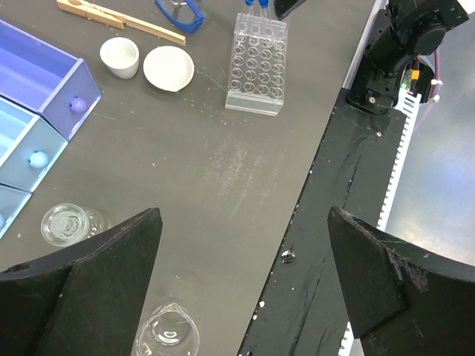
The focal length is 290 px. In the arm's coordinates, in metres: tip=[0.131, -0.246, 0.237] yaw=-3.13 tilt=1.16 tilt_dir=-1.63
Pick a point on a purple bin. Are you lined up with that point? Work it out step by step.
Purple bin: pixel (47, 81)
Where the gripper would land if lowered vertically: (217, 244)
Gap right in the image ≈ -0.227 m
Gap up in the image ≈ 0.201 m
Image right, in the arm's axes = (cos(yaw), sin(yaw)) = (cos(-3.13), sin(-3.13)) = (-1.000, -0.012)
Image up, in the arm's axes = (-sin(yaw), cos(yaw)) = (0.012, -1.000)
Move = gap right × image right + gap up × image up = -0.227 × (-1.000, -0.012) + 0.201 × (0.012, -1.000) = (0.229, -0.198) m
Target = tip + move = (0.131, -0.246) + (0.229, -0.198) = (0.360, -0.444) m
Distance to move = √(0.229² + (-0.198)²) = 0.303 m
Lined up (within 0.02 m)? 0.303 ≥ 0.02, so no
